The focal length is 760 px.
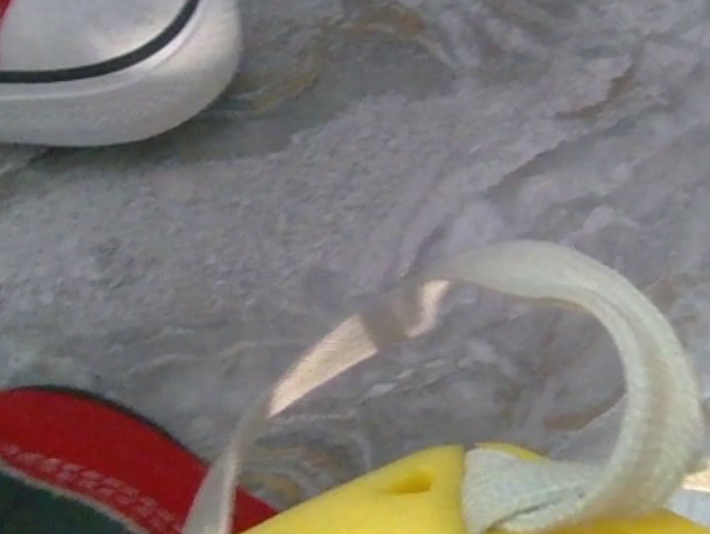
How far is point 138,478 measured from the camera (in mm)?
157

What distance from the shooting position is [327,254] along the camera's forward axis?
0.23 metres

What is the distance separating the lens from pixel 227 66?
8.87 inches

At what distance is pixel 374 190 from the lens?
0.24 meters

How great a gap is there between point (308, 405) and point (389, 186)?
0.07 metres

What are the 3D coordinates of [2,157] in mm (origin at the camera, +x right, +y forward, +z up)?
(-106, 242, 34)

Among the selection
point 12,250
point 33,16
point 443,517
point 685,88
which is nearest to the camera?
point 443,517

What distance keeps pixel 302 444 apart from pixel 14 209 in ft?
0.36

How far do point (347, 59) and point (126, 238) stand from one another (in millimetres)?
93

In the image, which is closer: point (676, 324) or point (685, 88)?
point (676, 324)

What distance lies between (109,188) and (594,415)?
160mm

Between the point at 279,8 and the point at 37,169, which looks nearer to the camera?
the point at 37,169

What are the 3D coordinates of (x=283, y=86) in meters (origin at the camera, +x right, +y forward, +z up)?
(-0.024, 0.254, 0.060)

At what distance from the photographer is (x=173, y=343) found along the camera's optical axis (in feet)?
0.73

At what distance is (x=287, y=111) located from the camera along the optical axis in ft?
0.82

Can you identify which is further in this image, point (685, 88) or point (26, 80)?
point (685, 88)

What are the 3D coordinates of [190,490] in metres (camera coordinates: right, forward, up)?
(-0.032, 0.161, -0.044)

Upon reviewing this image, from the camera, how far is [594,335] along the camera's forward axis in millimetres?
226

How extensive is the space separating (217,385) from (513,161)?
0.12m

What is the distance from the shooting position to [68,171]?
24.0 cm

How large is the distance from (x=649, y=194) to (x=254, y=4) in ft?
0.49

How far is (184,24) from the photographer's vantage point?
0.690ft

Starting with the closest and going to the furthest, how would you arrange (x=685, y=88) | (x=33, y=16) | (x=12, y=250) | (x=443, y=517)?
(x=443, y=517)
(x=33, y=16)
(x=12, y=250)
(x=685, y=88)
